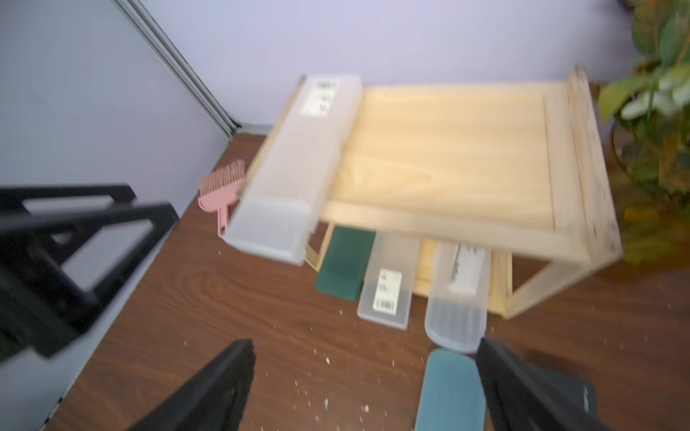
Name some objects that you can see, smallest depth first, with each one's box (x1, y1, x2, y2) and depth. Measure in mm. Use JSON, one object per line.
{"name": "wooden shelf", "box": [321, 70, 621, 317], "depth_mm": 209}
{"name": "clear plastic box", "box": [224, 75, 362, 264], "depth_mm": 226}
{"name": "teal case", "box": [415, 349, 486, 431], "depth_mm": 309}
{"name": "clear plastic box", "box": [425, 242, 492, 353], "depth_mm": 332}
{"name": "clear plastic box", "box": [358, 232, 420, 330], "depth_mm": 352}
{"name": "pink comb", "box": [198, 159, 244, 237], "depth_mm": 609}

